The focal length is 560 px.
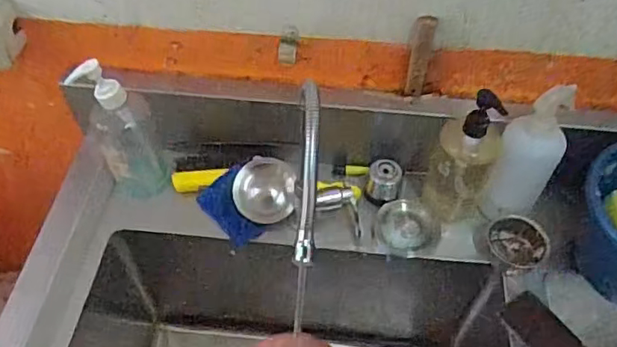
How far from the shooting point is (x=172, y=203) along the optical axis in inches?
30.53

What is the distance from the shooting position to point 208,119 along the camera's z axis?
0.77 metres

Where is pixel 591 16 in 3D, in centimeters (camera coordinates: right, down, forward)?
(30.5, -16.8, 60.6)

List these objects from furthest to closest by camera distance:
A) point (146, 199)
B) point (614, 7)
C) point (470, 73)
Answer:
1. point (146, 199)
2. point (470, 73)
3. point (614, 7)

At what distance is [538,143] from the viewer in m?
0.64

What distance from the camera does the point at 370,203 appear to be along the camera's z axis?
745 millimetres

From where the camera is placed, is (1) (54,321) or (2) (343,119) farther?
(2) (343,119)

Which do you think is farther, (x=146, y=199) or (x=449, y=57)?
(x=146, y=199)

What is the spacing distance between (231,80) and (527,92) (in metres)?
0.38

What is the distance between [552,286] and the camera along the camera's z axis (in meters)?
0.76

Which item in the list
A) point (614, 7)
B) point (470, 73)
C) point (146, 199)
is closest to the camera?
point (614, 7)

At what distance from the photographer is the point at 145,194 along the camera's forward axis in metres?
0.75

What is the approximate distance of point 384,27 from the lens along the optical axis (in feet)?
2.15

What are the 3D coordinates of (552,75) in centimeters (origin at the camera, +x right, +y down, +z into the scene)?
(28.9, -11.5, 66.6)

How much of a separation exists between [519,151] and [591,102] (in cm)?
11.5

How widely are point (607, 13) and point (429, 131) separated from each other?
0.25 metres

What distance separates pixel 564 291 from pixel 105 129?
62.2cm

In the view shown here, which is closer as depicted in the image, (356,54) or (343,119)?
(356,54)

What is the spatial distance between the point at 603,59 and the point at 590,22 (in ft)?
0.17

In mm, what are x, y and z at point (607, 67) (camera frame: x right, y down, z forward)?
(344, -121, 646)

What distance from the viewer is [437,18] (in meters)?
0.62

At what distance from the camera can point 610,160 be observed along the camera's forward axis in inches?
26.12
